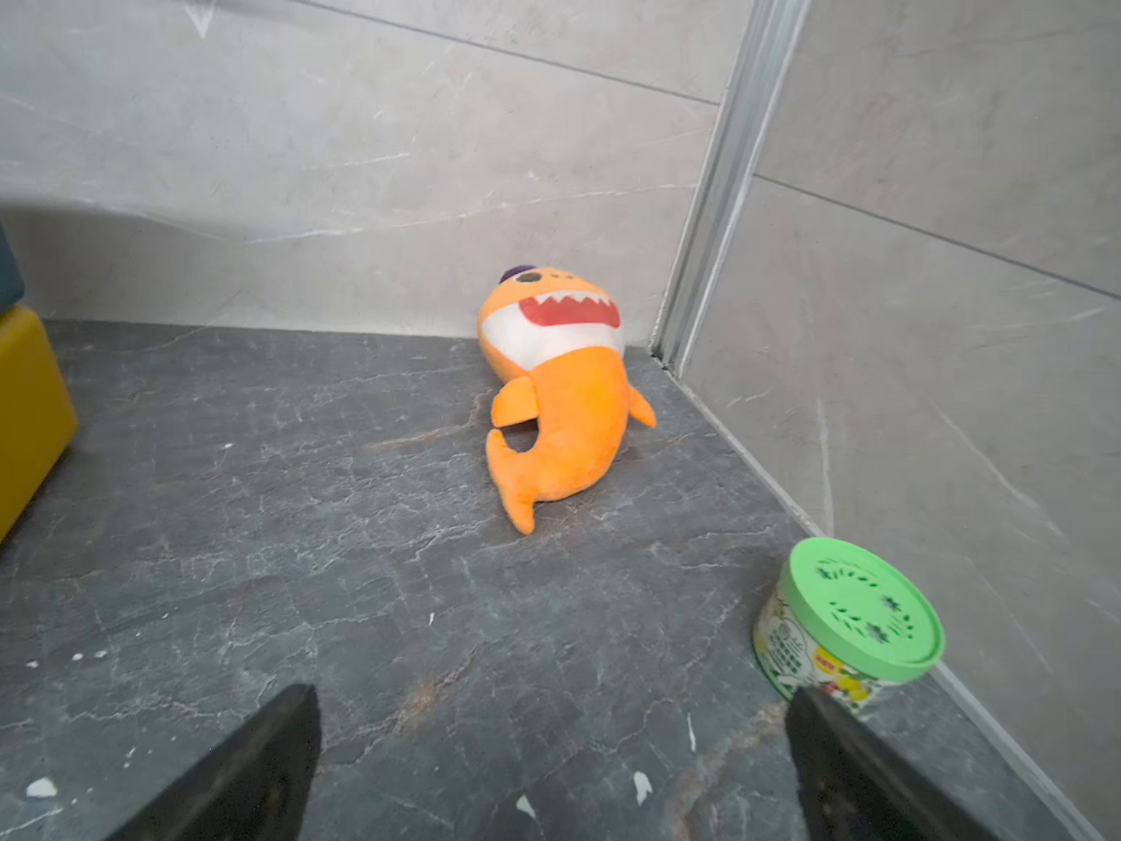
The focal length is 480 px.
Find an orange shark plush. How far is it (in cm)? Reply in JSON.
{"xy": [562, 401], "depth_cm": 32.6}
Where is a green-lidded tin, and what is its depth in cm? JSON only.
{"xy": [850, 619], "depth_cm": 21.8}
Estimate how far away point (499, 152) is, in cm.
42.6
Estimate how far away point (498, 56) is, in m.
0.387
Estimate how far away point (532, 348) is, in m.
0.348
